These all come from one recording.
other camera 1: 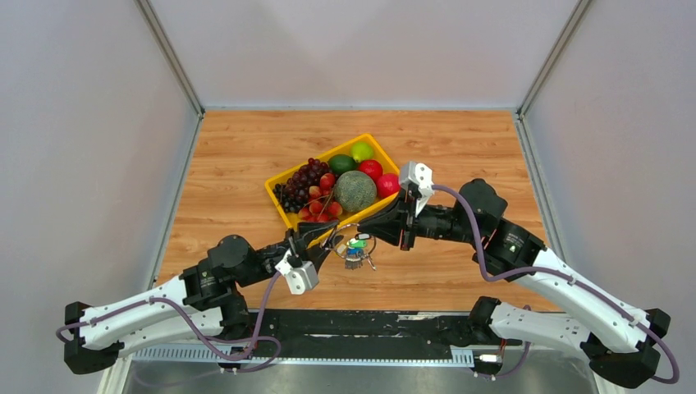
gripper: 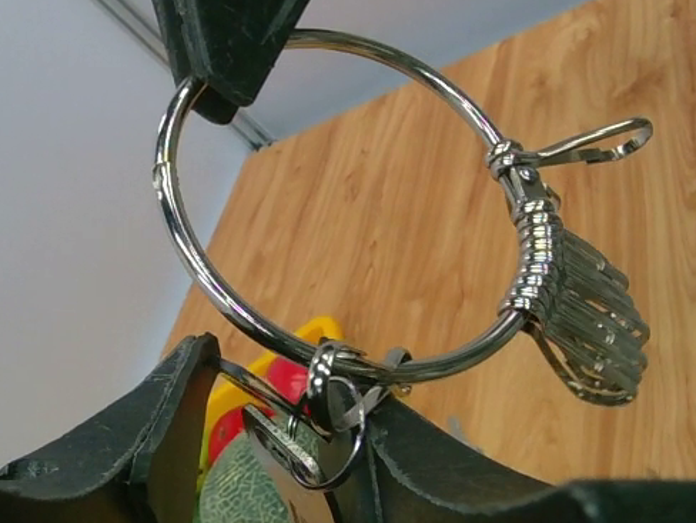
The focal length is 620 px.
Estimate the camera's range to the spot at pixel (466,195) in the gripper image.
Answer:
621 millimeters
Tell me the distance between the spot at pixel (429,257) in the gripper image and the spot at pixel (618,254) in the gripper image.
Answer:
171 millimeters
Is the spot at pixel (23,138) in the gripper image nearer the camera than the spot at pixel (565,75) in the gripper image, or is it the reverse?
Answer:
the spot at pixel (565,75) in the gripper image
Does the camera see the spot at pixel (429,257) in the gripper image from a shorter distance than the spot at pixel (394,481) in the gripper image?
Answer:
no
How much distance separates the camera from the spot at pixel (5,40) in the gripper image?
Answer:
754 millimeters
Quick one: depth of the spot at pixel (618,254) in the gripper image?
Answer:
479 millimeters
